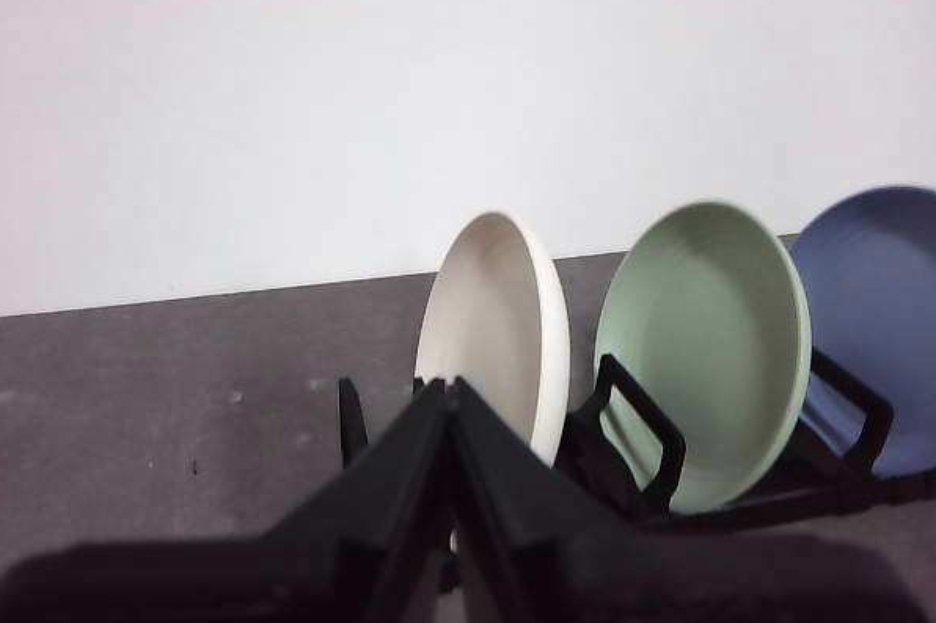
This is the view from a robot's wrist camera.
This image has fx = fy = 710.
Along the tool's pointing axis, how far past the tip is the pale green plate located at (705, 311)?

13.2 inches more.

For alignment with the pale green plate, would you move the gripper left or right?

The pale green plate? right.

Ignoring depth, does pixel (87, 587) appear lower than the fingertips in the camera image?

Yes.

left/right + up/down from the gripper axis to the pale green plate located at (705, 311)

The gripper should go 6.9 inches to the right and 5.2 inches down.

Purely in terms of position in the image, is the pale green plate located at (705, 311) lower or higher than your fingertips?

The pale green plate located at (705, 311) is higher in the image.

